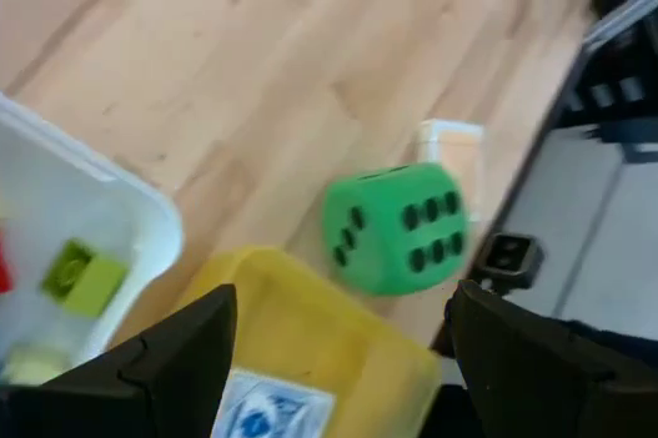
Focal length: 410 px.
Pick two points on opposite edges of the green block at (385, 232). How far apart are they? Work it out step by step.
Physical size ≈ 10.1 cm
Endpoints: (326, 244), (466, 218)
Size in the image = sqrt((466 - 326)^2 + (244 - 218)^2) = 142 px
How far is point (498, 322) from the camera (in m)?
0.081
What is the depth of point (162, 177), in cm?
25.5
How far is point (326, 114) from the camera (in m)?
0.313
